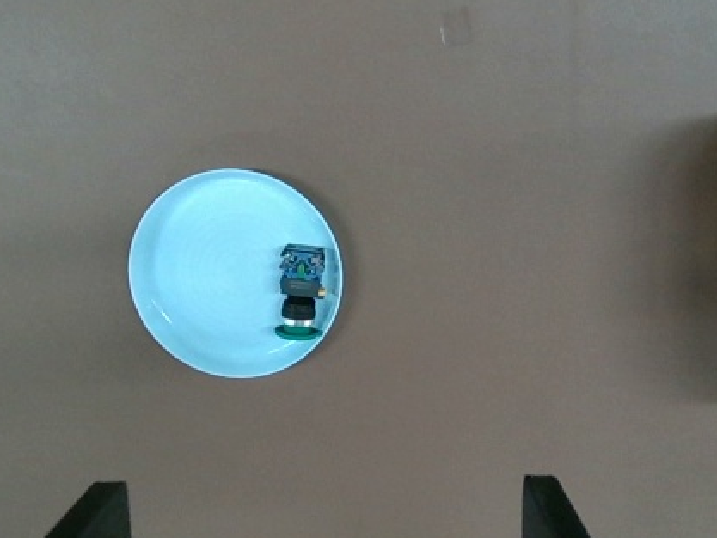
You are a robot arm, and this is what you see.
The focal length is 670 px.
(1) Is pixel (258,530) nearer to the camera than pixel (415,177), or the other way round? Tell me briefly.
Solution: Should be pixel (415,177).
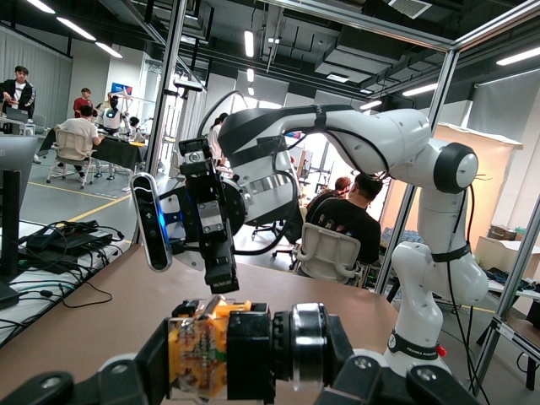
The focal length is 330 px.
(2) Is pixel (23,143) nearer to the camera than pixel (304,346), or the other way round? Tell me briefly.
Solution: Should be pixel (304,346).
